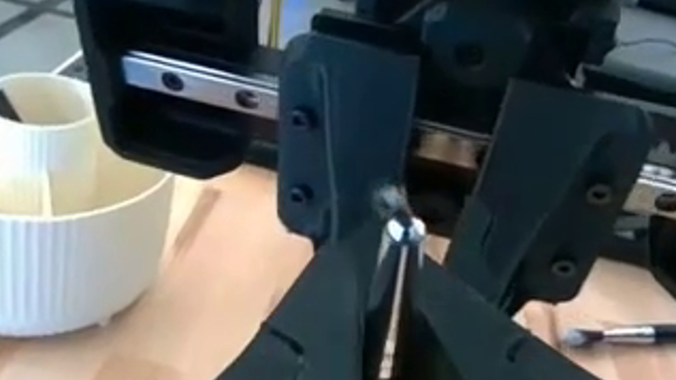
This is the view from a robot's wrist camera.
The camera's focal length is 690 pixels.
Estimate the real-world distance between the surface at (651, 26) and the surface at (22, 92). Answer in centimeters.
90.5 centimeters
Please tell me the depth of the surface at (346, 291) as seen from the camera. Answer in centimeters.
8.8 centimeters
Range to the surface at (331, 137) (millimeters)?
144 millimeters
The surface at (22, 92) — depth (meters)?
0.376 meters
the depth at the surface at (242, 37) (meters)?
0.166 meters
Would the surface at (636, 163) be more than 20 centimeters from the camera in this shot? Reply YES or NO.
NO
